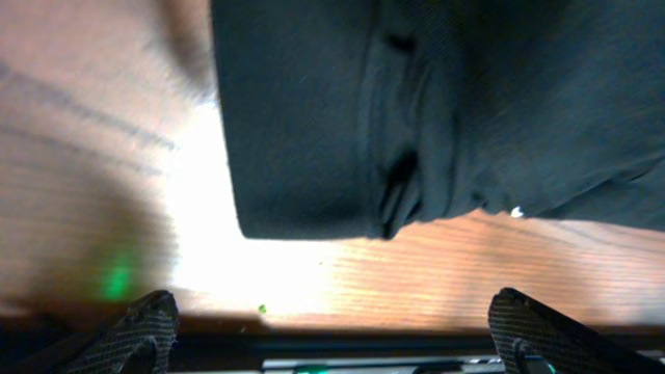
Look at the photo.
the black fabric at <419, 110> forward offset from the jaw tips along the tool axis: 3.1 in
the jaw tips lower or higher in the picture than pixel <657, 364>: higher
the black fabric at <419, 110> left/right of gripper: right
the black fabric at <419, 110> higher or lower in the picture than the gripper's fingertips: higher
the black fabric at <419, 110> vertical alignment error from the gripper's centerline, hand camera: up 1.5 in
